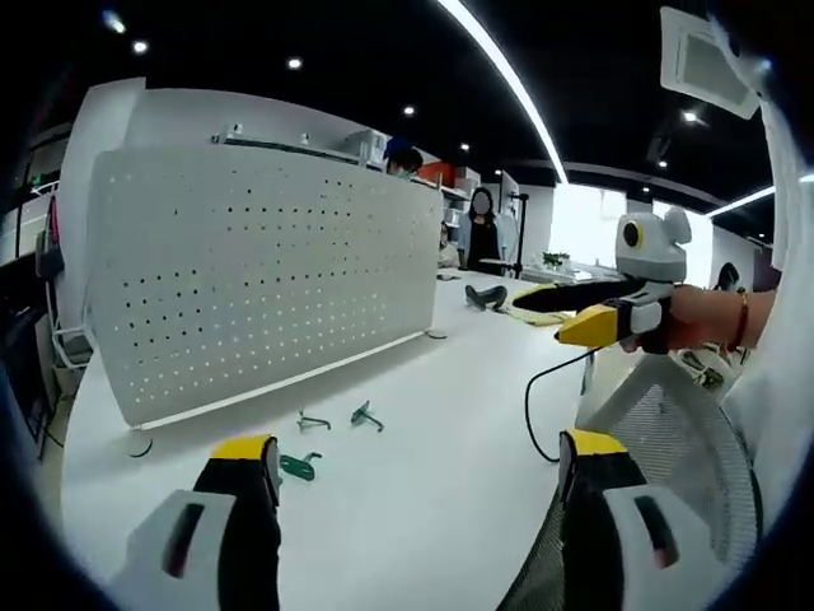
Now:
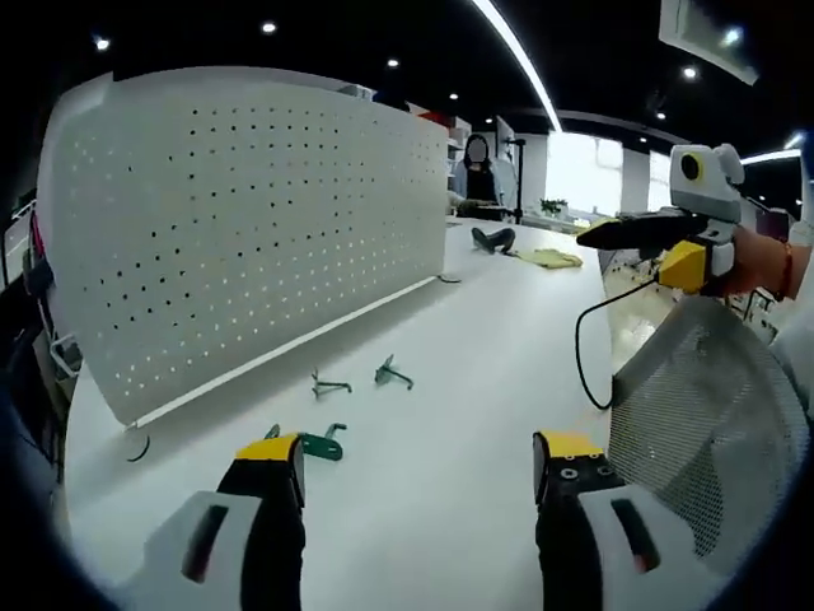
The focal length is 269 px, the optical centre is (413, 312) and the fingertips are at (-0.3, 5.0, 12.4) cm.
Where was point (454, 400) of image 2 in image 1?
[417, 445]
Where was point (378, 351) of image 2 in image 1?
[358, 397]
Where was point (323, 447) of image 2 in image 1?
[299, 468]
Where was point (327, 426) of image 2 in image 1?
[306, 453]
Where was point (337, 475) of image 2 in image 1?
[310, 494]
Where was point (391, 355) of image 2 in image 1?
[367, 401]
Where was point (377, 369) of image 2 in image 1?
[353, 412]
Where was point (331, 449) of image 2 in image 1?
[305, 471]
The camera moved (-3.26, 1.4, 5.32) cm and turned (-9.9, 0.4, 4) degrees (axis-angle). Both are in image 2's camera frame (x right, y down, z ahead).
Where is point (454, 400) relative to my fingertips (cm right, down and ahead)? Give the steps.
Match in image 1: (417, 445)
Lens distortion: small
With the camera's turn undone = (417, 445) rotated by (9.9, -0.4, -4) degrees = (422, 391)
Parallax in x = 422 - 454 = -32 px
Pixels from centre = 422 - 413 = 9 px
Depth = (focal length · move right - pixels from centre · move ahead) / parallax = (269 · (-3.26) - 9 · 5.32) / (-32) = (-876.94 - 47.88) / (-32) = -924.82 / (-32) = 28.9 cm
Right of the camera ≈ 4.6 cm
Down from the camera ≈ 9.9 cm
Offset = (right, down, depth) - fingertips = (4.6, 9.9, 28.9) - (-0.3, 5.0, 12.4) = (4.9, 4.9, 16.5) cm
Would closing now pinch that exact spot? no
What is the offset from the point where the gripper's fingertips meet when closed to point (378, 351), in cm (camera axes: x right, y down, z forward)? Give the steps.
Match in image 1: (358, 397)
Lens distortion: too large to triangulate
Depth ≈ 36.7 cm
Right of the camera ≈ -4.8 cm
Down from the camera ≈ 5.5 cm
Offset = (right, down, depth) - fingertips = (-4.8, 5.5, 36.7) - (-0.3, 5.0, 12.4) = (-4.5, 0.5, 24.3) cm
Would closing now pinch that exact spot? no
